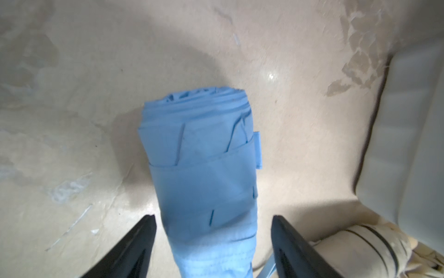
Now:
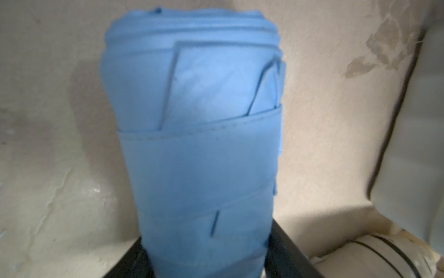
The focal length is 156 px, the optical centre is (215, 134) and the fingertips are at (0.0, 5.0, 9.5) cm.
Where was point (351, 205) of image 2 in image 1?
[339, 199]
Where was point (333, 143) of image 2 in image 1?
[320, 146]
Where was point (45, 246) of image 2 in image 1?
[113, 218]
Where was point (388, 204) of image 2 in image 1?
[369, 197]
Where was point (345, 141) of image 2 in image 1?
[330, 145]
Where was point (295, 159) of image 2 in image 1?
[289, 159]
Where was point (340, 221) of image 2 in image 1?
[331, 212]
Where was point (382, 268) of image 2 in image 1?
[362, 246]
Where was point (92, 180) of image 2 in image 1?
[144, 174]
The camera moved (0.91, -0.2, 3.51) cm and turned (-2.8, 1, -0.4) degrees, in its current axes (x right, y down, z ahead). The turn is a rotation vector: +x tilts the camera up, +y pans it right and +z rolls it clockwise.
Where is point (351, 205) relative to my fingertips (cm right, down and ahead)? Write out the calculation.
Same point in image 1: (339, 199)
Lens distortion: small
Without the rotation = (339, 199) rotated by (2.8, -1, 0.4) degrees = (332, 190)
Disparity in x = 332 - 351 = -19 px
Pixels from centre = 332 - 215 = 117 px
Depth = (focal length * move right - pixels from centre * move ahead) / disparity = (156 * 0.91 - 117 * 3.51) / (-19) = (141.96 - 410.67) / (-19) = -268.71 / (-19) = 14.1 cm
Right of the camera ≈ 12.4 cm
Down from the camera ≈ 6.1 cm
Offset = (right, down, depth) - fingertips = (12.4, 6.1, 14.1) - (0.0, 5.0, 9.5) = (12.4, 1.1, 4.6) cm
Between the fingers? no
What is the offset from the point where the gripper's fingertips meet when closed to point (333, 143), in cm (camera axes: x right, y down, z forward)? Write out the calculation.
Same point in image 1: (320, 146)
Lens distortion: small
Without the rotation = (320, 146) rotated by (2.8, -1, 0.4) degrees = (316, 139)
Disparity in x = 316 - 333 = -17 px
Pixels from centre = 316 - 215 = 101 px
Depth = (focal length * move right - pixels from centre * move ahead) / disparity = (156 * 0.91 - 101 * 3.51) / (-17) = (141.96 - 354.51) / (-17) = -212.55 / (-17) = 12.5 cm
Right of the camera ≈ 9.6 cm
Down from the camera ≈ 0.6 cm
Offset = (right, down, depth) - fingertips = (9.6, 0.6, 12.5) - (0.0, 5.0, 9.5) = (9.6, -4.4, 3.0) cm
Between the fingers? no
